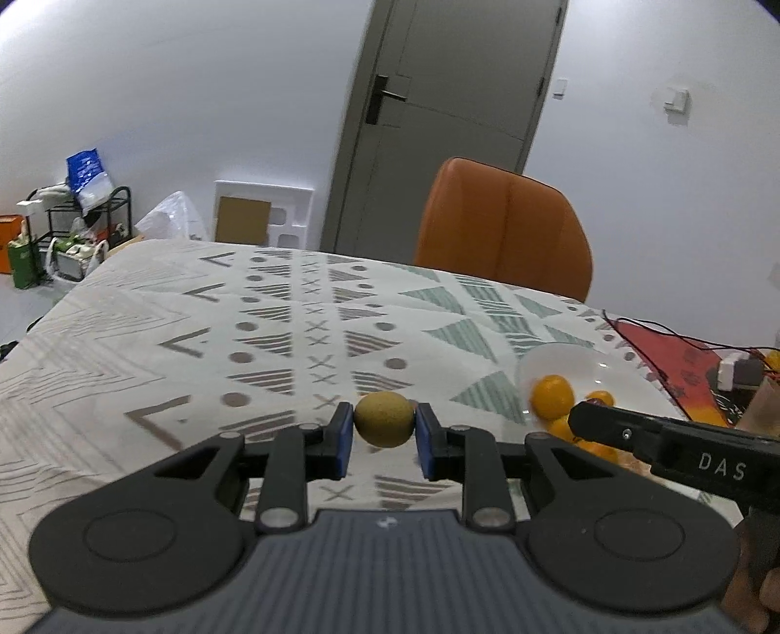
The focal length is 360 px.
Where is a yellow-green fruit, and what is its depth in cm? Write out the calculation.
Location: (383, 414)
Edges: (384, 391), (384, 447)
Size in pixels = 447 - 391 = 56 px
Physical size: about 2.2 cm
Distance = focal length * physical size / size in pixels = 360 * 2.2 / 56 = 14.1 cm
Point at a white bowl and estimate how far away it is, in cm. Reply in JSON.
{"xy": [586, 368], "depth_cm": 32.3}
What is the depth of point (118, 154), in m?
1.240
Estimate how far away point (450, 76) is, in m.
1.328
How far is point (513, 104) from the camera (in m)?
1.419
